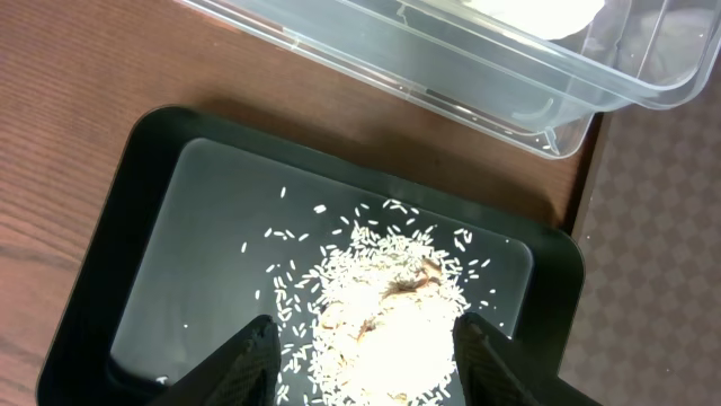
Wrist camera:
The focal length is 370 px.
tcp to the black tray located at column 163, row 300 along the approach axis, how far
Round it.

~11 centimetres

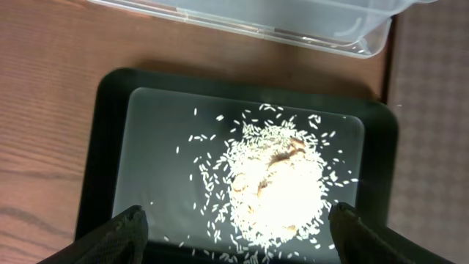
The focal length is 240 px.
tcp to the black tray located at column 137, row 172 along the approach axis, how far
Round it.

~13 centimetres

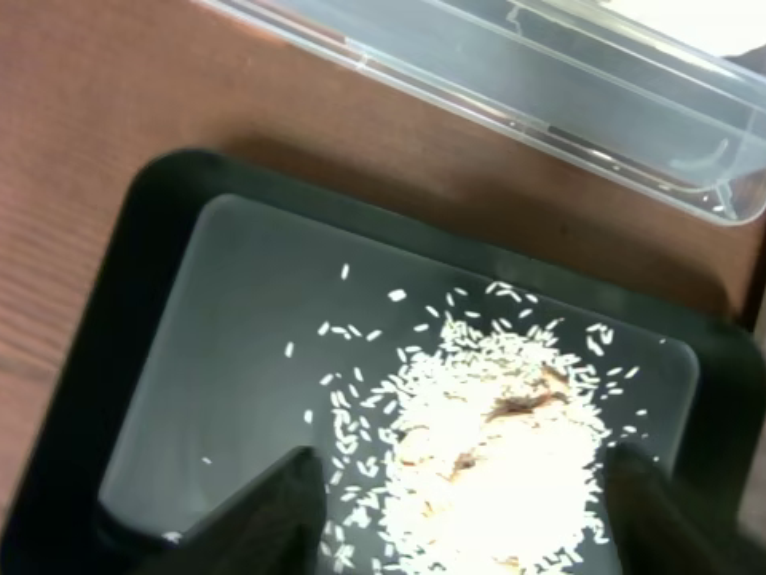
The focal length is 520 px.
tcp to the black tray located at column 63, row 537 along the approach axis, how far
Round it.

~8 centimetres

